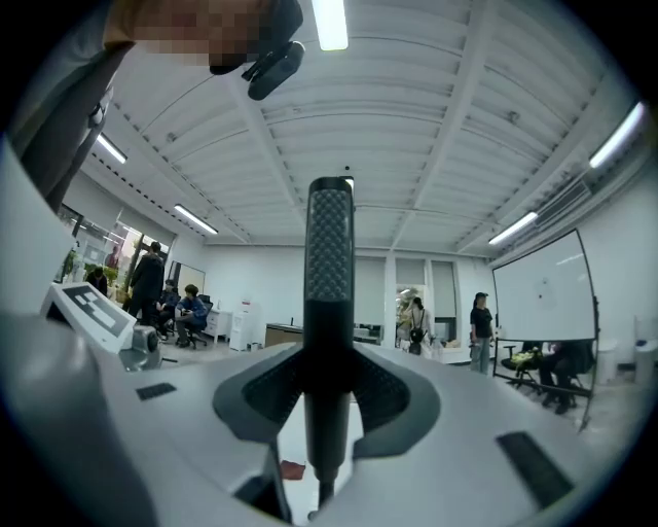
[INFO] sensor-to-spot at pixel (374, 243) distance: 3.46 meters.
[INFO] range to the spot at pixel (309, 169): 1.85 meters.
[INFO] the spot at pixel (307, 167) depth: 1.82 meters.
[INFO] the spot at pixel (312, 167) distance from viewpoint: 1.82 meters.
[INFO] depth to the spot at pixel (222, 282): 3.81 meters.
